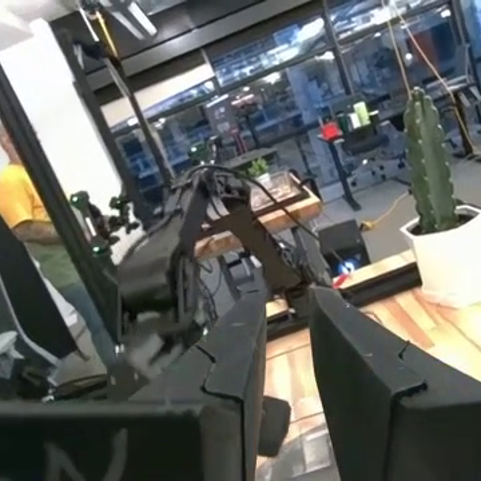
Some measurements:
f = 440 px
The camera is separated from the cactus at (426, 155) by 70.0 centimeters.
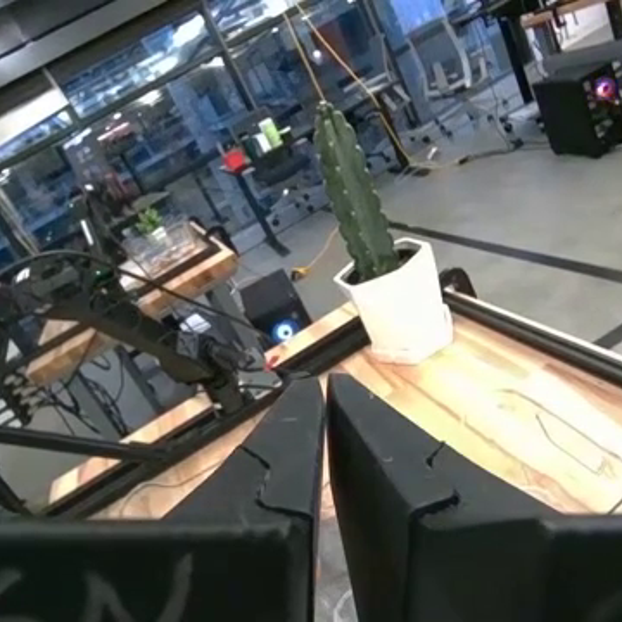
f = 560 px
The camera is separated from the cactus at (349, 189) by 73.1 centimeters.
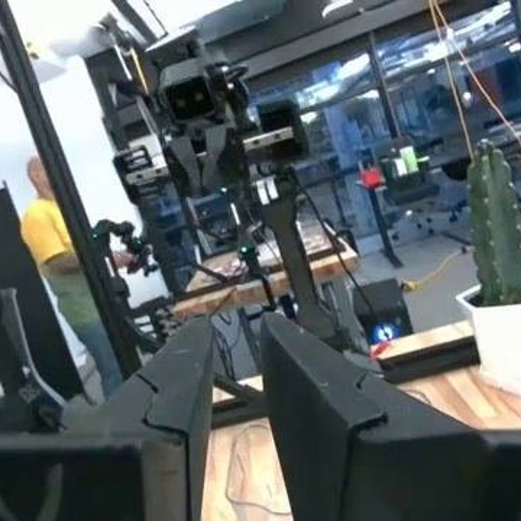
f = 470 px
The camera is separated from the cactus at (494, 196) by 65.3 centimeters.
